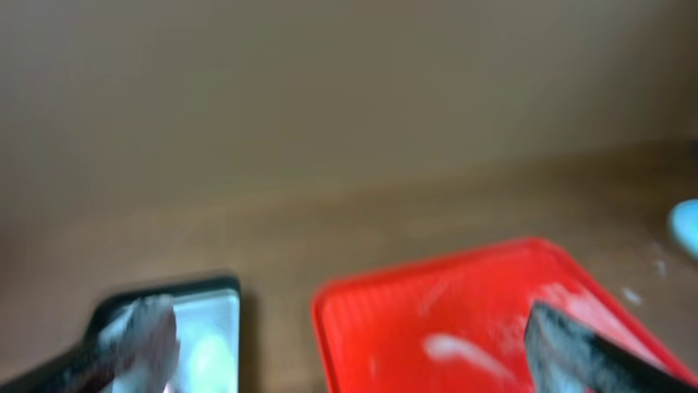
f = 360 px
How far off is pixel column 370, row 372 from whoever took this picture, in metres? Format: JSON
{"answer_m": 0.385}
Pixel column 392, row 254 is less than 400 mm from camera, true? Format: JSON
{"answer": false}
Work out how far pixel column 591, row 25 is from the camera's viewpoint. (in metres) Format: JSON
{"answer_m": 0.558}
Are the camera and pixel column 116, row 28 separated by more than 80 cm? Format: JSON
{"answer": false}
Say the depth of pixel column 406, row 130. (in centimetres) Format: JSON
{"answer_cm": 60.0}
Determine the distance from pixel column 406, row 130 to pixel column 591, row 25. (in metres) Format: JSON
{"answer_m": 0.334}
